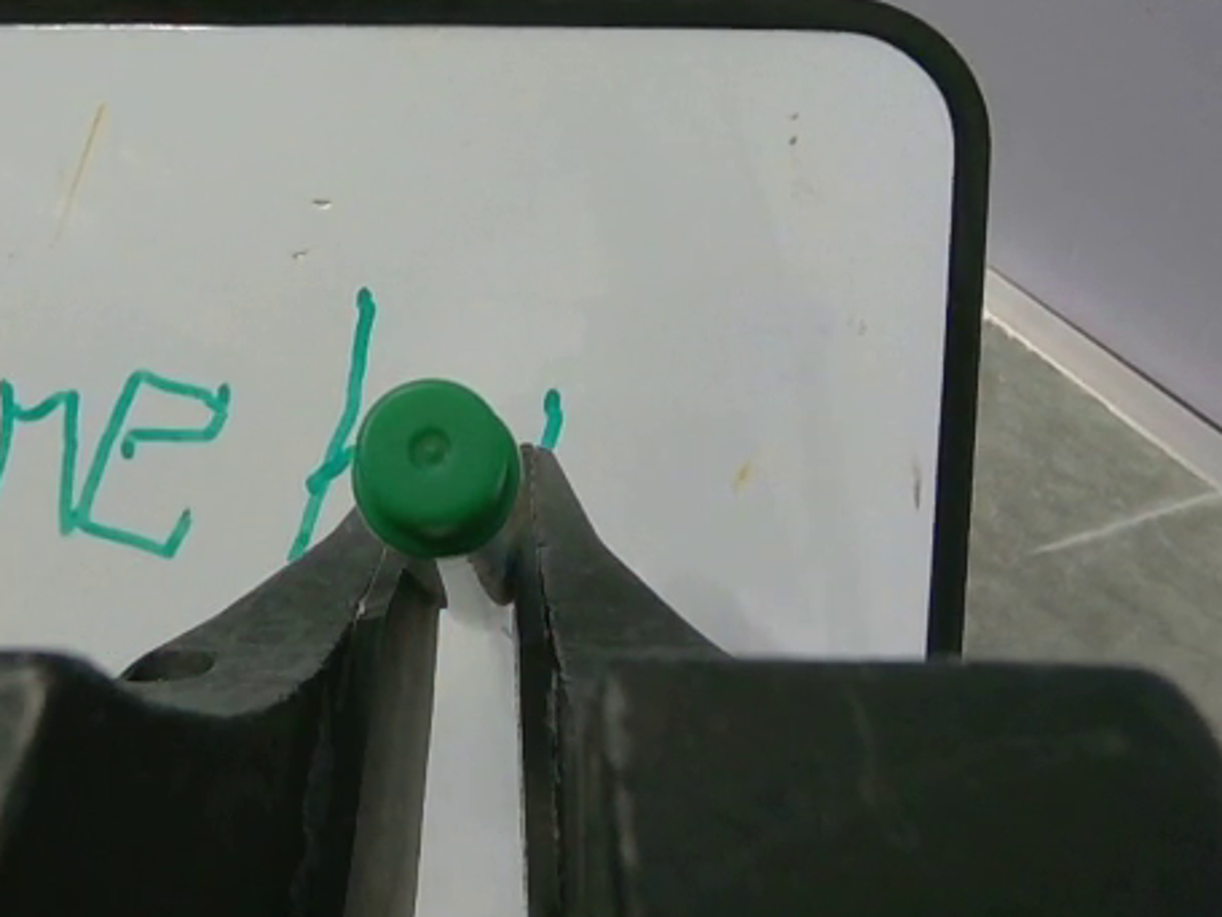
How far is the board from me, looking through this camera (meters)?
The camera is 0.183 m from the board.
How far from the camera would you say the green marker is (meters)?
Maybe 0.093 m.
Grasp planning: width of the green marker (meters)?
I'd estimate 0.015 m.
